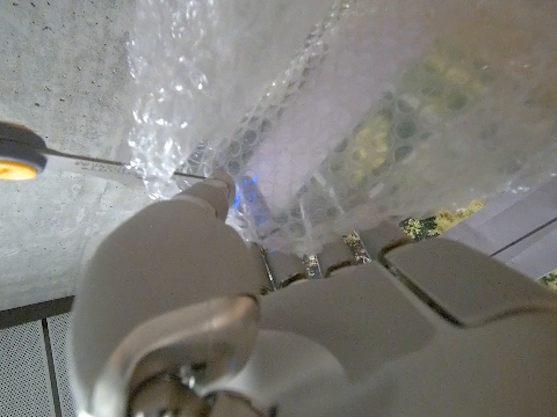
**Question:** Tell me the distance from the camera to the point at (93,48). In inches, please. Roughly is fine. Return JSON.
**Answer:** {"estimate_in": 24}

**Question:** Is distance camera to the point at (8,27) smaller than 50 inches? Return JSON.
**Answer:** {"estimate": true}

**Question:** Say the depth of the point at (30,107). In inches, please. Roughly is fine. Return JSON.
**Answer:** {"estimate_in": 23}

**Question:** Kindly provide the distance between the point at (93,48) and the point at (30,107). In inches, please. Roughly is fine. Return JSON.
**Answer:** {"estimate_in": 9}

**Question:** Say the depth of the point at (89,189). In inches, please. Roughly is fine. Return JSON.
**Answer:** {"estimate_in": 34}

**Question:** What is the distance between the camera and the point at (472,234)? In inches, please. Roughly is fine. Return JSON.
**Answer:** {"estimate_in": 16}

